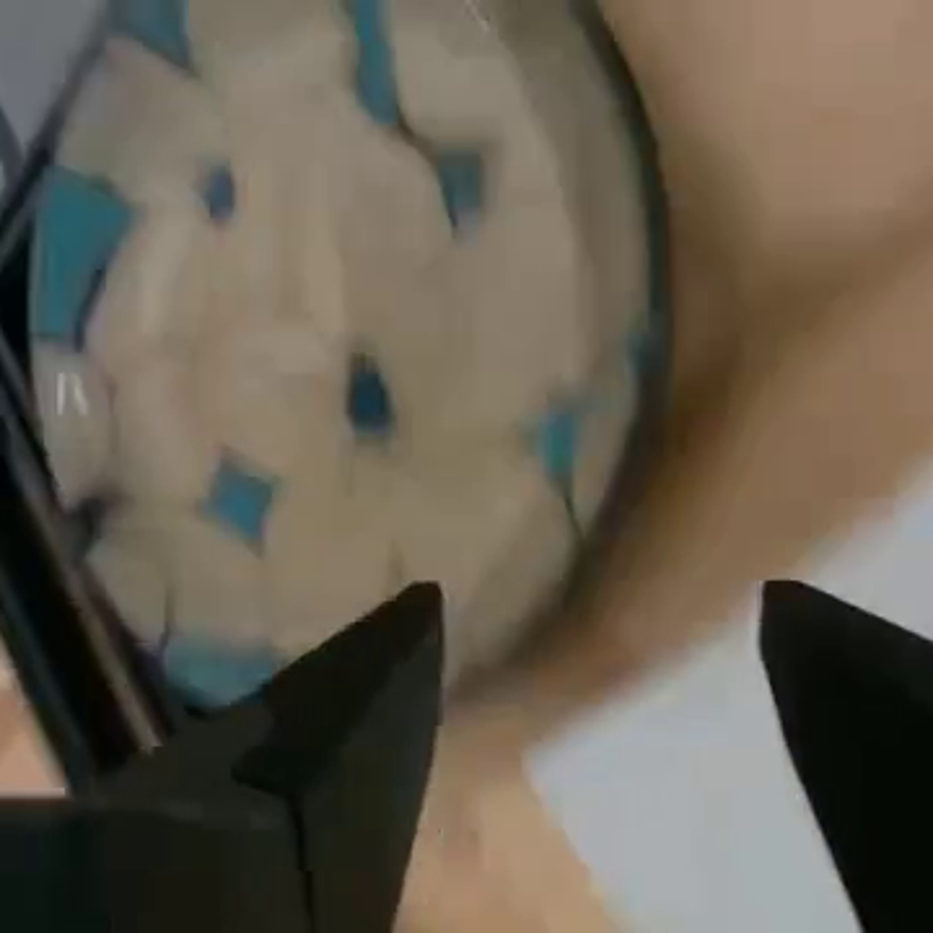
In this image, how far are the gripper's fingertips from the speckled bowl at (317, 340), in inches? Answer in JSON. -> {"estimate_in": 6.3}
